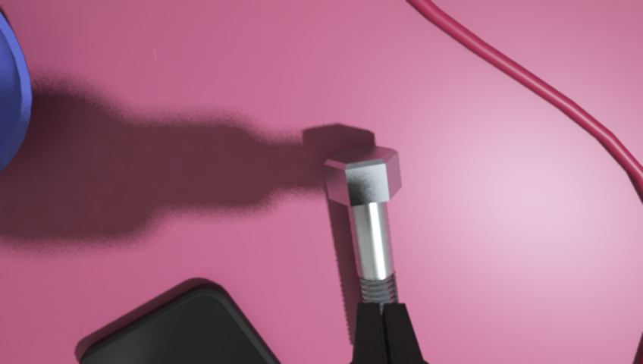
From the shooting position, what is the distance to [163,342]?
0.201 metres

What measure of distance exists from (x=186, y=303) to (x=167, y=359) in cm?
3.0

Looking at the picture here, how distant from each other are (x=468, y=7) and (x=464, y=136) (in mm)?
49

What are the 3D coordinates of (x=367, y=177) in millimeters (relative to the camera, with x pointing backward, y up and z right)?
(-165, 2, 16)

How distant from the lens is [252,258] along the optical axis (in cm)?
20.0

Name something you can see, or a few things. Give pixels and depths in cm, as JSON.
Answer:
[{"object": "bolt", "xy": [368, 217], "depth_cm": 17.4}]

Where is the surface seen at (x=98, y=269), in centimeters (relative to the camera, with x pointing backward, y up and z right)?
(-19.9, -3.8, -9.6)

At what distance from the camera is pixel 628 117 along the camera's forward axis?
0.188m

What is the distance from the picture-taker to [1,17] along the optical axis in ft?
0.485

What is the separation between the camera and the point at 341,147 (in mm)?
187

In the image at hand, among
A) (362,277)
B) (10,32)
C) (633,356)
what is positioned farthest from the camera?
(633,356)

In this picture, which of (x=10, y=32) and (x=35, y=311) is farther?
(x=35, y=311)

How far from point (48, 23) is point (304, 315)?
15.6 centimetres

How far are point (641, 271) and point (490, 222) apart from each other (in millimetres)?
77

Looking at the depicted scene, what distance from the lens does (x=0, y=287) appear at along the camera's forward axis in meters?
0.199

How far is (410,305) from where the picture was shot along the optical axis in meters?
0.210

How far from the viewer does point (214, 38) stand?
172 millimetres

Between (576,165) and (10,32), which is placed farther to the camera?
(576,165)
